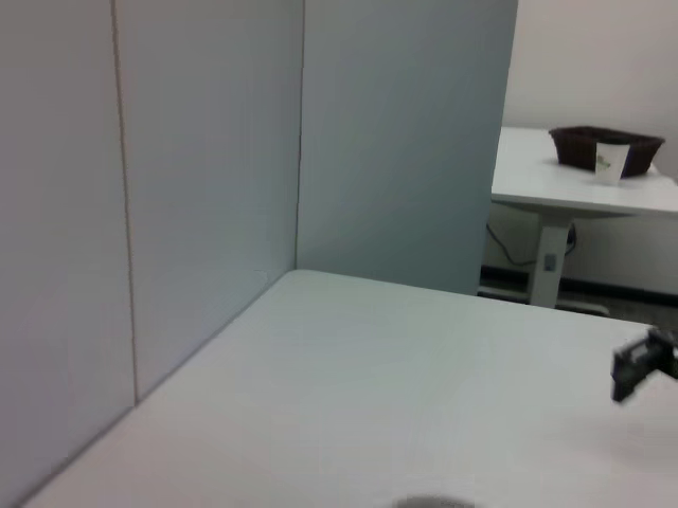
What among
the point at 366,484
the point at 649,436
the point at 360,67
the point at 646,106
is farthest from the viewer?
the point at 646,106

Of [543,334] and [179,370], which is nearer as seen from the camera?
[179,370]

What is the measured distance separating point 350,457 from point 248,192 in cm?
32.0

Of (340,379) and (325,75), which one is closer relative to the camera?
(340,379)

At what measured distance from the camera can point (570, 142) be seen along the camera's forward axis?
1808mm

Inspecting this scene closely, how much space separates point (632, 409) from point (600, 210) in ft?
2.954

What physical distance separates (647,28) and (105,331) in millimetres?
2142

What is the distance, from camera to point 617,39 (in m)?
2.142

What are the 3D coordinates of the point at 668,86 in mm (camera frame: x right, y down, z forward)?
(1104, -561, 2134)

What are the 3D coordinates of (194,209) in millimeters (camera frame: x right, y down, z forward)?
(-131, -46, 616)

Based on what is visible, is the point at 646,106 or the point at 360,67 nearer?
the point at 360,67

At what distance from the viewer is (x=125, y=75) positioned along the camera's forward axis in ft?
1.616

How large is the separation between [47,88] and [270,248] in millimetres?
421

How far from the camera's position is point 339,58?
865 mm

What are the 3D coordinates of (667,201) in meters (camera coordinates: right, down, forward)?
(0.746, -0.123, 1.448)

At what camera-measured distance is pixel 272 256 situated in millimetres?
827

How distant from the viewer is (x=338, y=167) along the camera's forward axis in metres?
0.921

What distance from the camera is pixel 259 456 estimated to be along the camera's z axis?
0.555 metres

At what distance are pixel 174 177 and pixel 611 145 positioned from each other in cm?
139.8

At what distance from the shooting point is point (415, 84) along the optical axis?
93.0 centimetres

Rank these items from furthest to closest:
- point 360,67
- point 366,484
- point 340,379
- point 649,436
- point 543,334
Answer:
point 360,67, point 543,334, point 340,379, point 649,436, point 366,484

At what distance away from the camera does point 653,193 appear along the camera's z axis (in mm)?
1521

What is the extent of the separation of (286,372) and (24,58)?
1.327 ft
